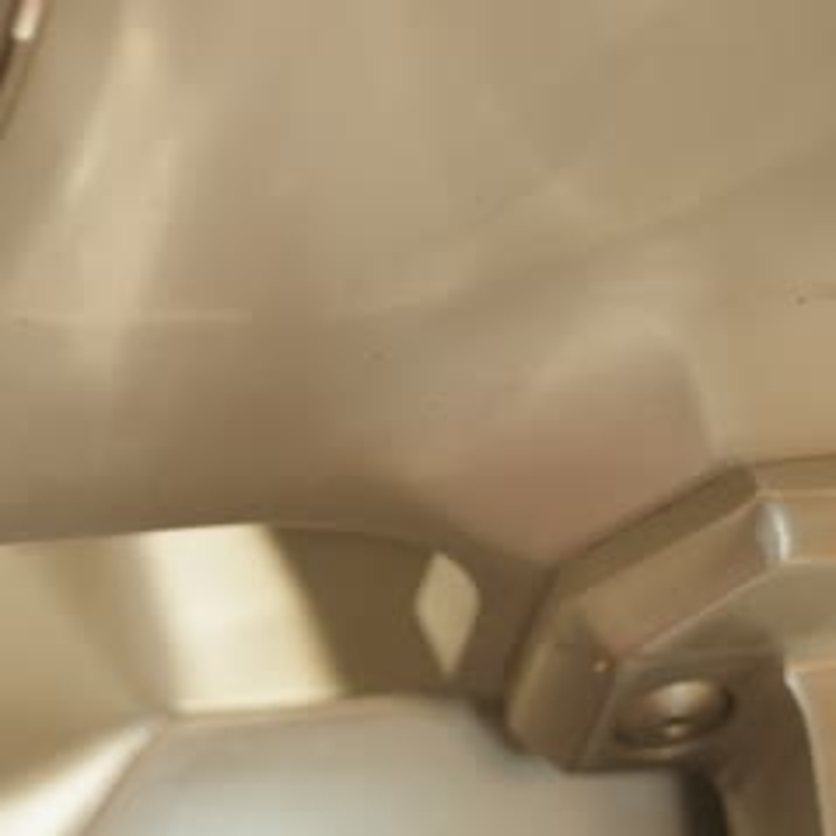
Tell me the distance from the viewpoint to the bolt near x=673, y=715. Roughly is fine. 34 cm.
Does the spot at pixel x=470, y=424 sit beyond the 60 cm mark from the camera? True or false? False.
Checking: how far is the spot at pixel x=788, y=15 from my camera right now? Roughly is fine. 28 cm.
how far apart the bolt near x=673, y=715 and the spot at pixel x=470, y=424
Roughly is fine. 5 cm.
